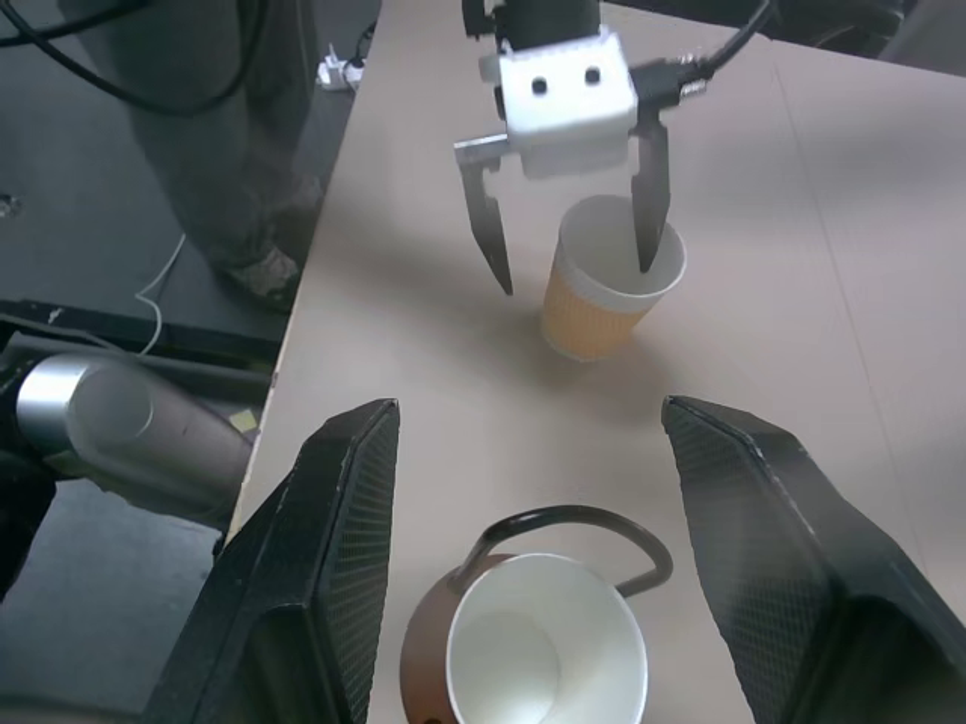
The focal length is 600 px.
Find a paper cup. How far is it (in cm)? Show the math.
Position in the image: (598, 290)
Endpoints: (559, 240), (643, 313)
Span in pixels = sqrt((643 - 559)**2 + (313 - 240)**2) = 111 px
Actual span ~ 6.1 cm
Distance from the camera = focal length * actual span / span in pixels = 600 * 6.1 / 111 = 33.0 cm
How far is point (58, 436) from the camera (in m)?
0.361
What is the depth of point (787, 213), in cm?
48.0
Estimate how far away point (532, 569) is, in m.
0.235
